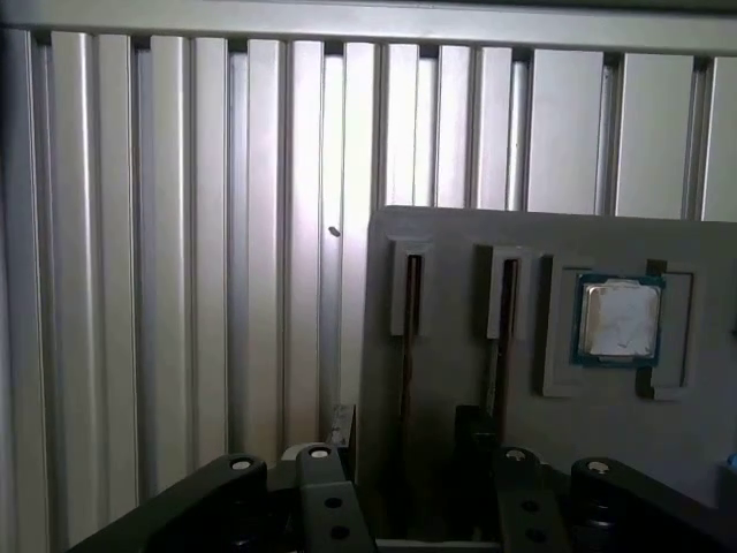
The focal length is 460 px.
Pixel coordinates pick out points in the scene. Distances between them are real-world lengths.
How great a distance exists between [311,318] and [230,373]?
0.141 ft

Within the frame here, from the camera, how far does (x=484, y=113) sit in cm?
19.1

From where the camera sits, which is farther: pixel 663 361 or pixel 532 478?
pixel 663 361

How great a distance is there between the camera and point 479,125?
19.2 cm

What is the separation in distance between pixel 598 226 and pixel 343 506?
0.158 m

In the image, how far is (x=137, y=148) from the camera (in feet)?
0.622

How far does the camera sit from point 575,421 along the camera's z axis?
0.196m

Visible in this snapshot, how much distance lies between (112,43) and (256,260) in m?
0.106

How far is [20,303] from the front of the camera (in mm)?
191

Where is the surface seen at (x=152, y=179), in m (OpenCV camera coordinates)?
(-0.091, -0.043, 0.190)

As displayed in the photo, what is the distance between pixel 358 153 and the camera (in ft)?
0.627

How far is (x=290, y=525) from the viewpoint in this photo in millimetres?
106

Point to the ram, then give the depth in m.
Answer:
[409,345], 0.185 m

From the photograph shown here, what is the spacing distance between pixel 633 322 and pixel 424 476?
10.7 centimetres

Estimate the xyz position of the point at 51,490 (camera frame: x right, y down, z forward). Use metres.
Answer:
(-0.140, 0.092, 0.198)

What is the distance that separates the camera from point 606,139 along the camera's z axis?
196mm

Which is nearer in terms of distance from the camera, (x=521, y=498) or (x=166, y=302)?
(x=521, y=498)
